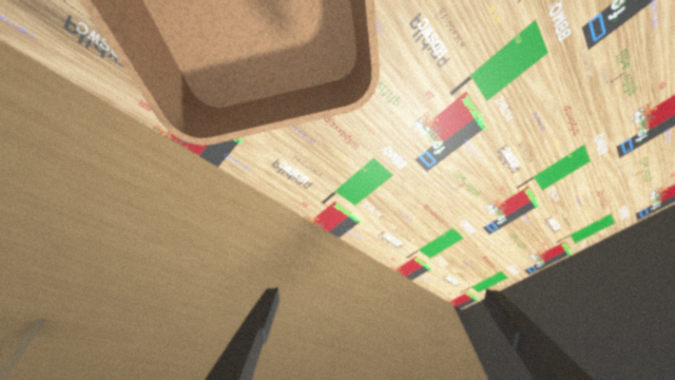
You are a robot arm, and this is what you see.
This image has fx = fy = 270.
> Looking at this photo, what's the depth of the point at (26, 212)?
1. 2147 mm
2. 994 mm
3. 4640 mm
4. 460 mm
2. 994 mm
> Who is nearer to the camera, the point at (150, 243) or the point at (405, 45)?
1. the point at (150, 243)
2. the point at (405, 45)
2. the point at (405, 45)
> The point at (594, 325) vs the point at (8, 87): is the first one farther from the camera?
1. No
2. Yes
1. No
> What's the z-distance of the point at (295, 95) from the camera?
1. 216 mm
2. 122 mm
1. 216 mm
